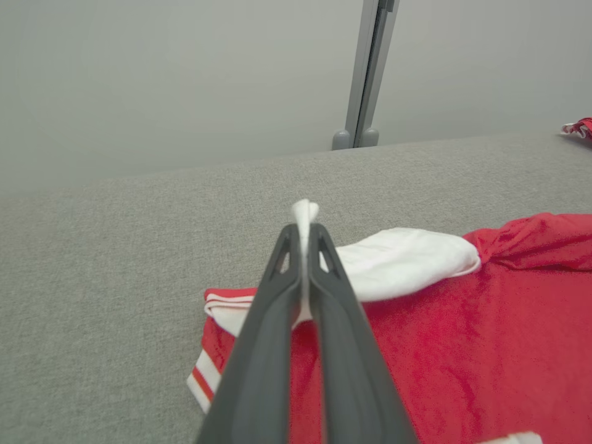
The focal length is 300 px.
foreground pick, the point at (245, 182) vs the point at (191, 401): the point at (191, 401)
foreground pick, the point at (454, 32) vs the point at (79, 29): the point at (79, 29)
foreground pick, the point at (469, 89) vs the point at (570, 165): the point at (570, 165)
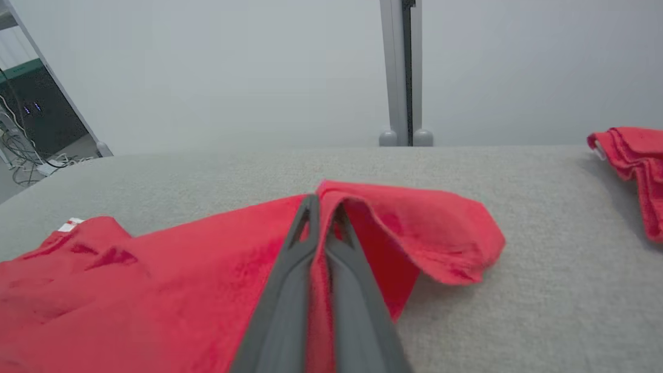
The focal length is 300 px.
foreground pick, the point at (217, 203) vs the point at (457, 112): the point at (217, 203)
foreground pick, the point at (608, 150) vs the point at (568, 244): the point at (568, 244)
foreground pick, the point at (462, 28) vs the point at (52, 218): the point at (52, 218)
